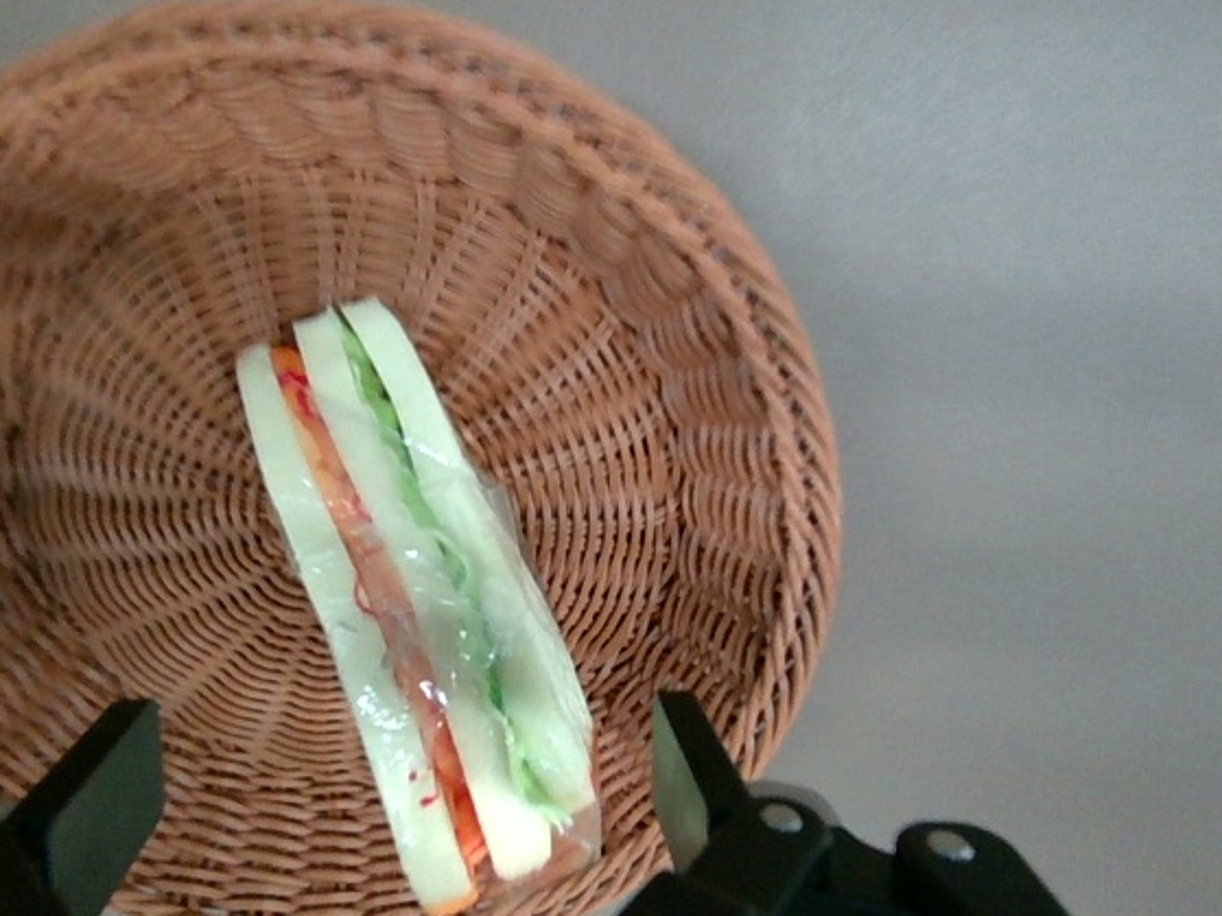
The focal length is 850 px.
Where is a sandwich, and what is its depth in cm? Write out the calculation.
Location: (457, 672)
Opposite edges: (326, 635), (525, 563)
Size in the image = √((525 - 326)² + (635 - 563)²) = 212 px
True size ≈ 5.2 cm
Distance = focal length · true size / size in the image = 850 · 5.2 / 212 = 20.8 cm
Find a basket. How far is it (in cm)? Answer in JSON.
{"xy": [53, 543], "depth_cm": 28.0}
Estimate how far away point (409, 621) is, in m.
0.200
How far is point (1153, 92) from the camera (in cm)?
25.2
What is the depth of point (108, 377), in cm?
26.2
